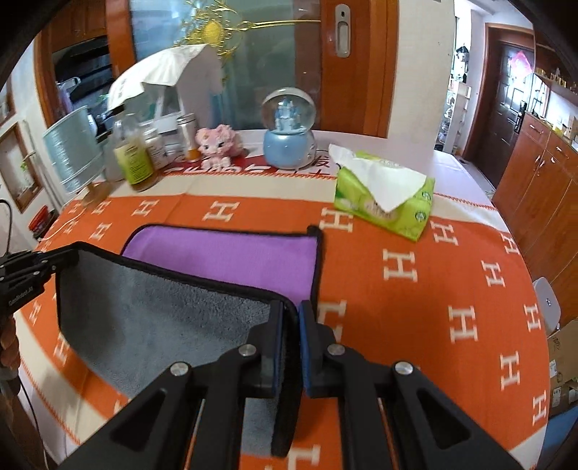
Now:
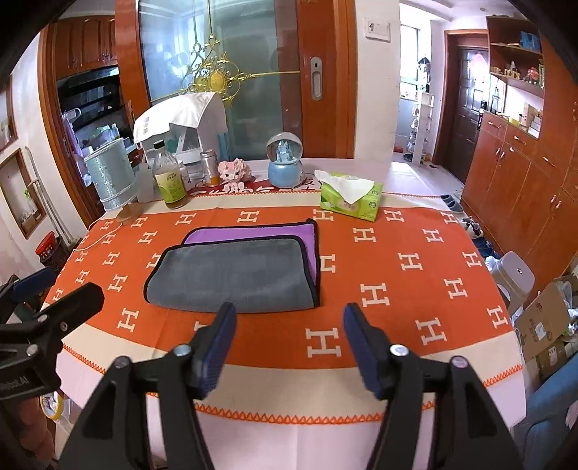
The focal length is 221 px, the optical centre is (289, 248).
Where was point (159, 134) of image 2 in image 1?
[133, 97]
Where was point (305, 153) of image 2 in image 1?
[322, 125]
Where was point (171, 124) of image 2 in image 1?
[143, 83]
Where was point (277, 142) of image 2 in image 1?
[276, 100]
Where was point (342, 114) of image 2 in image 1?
[376, 78]
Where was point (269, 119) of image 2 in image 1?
[280, 81]
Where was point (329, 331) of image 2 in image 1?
[306, 453]
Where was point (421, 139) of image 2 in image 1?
[454, 130]
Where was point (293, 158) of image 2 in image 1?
[301, 126]
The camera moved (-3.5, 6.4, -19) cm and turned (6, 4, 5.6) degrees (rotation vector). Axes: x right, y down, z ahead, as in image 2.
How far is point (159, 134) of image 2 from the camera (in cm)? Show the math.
Same point in image 1: (133, 97)
Lens distortion: too large to triangulate
Depth ≈ 55.8 cm
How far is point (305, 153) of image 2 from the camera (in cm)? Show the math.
Same point in image 1: (322, 125)
Lens distortion: too large to triangulate
Depth ≈ 78.7 cm
